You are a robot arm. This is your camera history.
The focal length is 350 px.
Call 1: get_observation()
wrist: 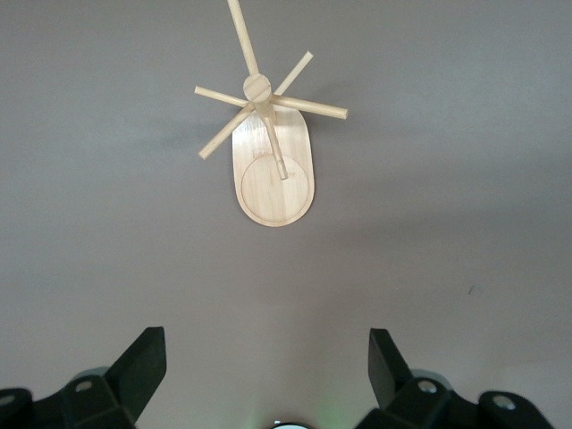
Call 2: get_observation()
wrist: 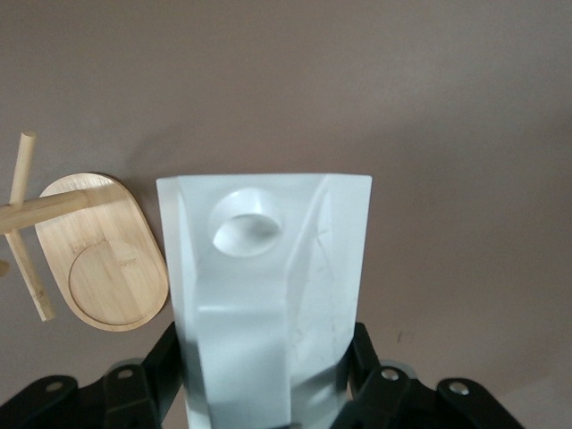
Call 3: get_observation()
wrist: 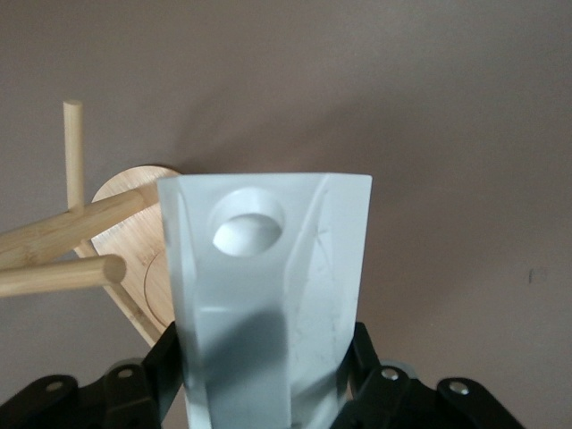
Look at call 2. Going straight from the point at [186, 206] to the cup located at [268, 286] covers 3.8cm.
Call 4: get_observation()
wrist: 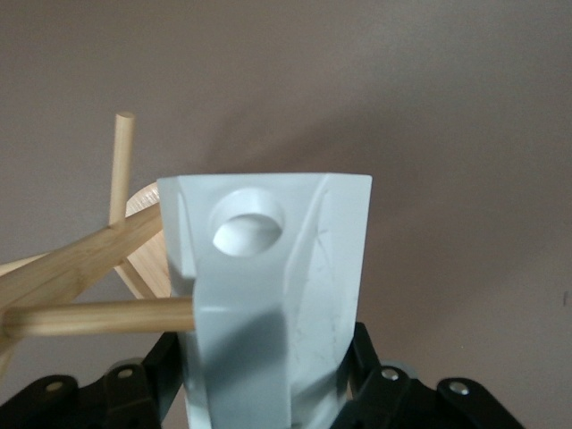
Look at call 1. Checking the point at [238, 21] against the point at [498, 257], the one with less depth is the point at [238, 21].
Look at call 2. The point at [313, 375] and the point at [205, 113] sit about 38.9cm from each other.
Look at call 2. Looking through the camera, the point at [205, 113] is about 44.7cm away.
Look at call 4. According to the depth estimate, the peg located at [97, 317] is 10.3cm from the camera.
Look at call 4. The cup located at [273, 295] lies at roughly 10.3cm from the camera.
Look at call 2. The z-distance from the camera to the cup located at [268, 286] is 10.4cm.
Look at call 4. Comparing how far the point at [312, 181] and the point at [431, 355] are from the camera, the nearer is the point at [312, 181].
